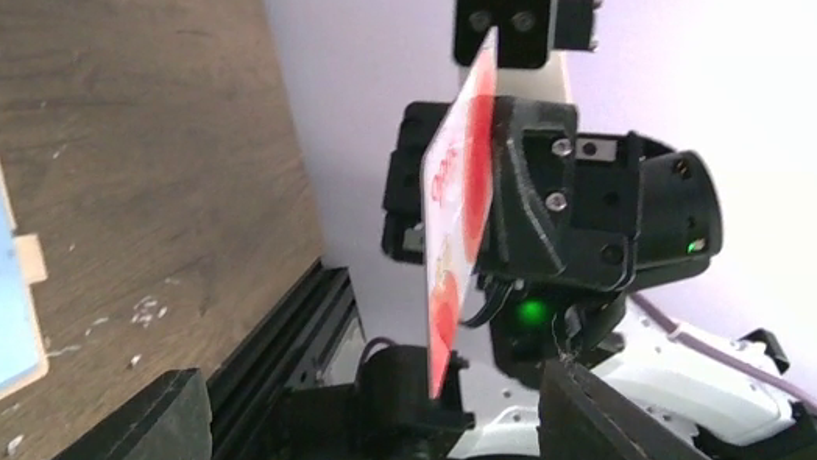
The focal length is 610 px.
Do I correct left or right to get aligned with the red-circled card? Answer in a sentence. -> In the photo, the red-circled card is found to the right of the gripper.
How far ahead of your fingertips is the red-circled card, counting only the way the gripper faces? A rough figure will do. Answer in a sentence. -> Moving straight along its axis, the tool tip reaches the level of the red-circled card after 43 mm.
